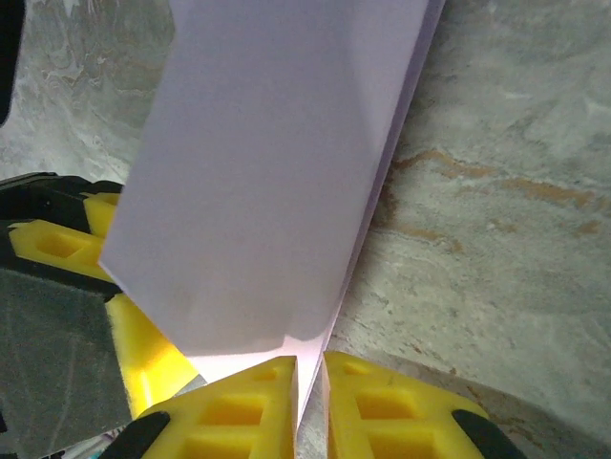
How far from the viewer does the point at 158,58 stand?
13.5cm

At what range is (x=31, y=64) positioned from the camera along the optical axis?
0.864 feet

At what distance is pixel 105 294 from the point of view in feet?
0.272

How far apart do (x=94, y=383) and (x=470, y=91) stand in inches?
4.13

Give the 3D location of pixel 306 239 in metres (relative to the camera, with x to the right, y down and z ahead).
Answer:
(0.000, 0.002, 0.092)

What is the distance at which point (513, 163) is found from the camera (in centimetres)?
6.3

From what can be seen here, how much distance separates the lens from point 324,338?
10.6 centimetres

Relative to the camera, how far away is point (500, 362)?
7.7 cm

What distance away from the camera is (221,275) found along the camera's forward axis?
93mm

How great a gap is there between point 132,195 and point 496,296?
0.079 meters

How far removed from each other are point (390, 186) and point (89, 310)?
0.240ft

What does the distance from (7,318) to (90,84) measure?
15.2 centimetres

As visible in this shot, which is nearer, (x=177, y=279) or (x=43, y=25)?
(x=177, y=279)

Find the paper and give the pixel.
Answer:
(278,172)

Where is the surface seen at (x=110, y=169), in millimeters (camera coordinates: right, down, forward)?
(-113, -34, 212)

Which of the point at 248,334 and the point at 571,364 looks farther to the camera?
the point at 248,334

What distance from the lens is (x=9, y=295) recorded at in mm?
82

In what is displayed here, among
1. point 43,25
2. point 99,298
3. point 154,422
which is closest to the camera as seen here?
point 154,422
